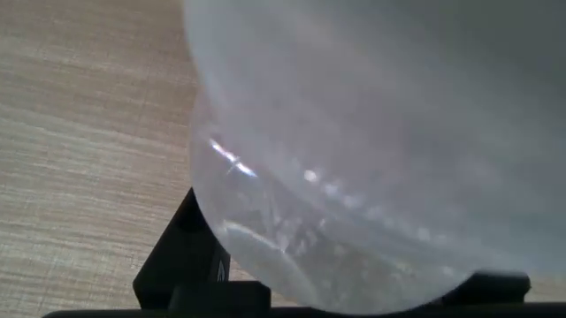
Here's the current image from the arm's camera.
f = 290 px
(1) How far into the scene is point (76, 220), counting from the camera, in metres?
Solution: ~0.156 m.
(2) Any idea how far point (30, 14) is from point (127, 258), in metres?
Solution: ~0.189 m.
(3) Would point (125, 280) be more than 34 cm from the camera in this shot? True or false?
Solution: False.
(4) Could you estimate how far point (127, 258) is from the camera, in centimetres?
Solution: ~15.3 cm.
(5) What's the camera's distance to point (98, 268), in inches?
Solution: ~5.9 in.
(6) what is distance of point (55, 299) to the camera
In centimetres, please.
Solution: ~14.1 cm.
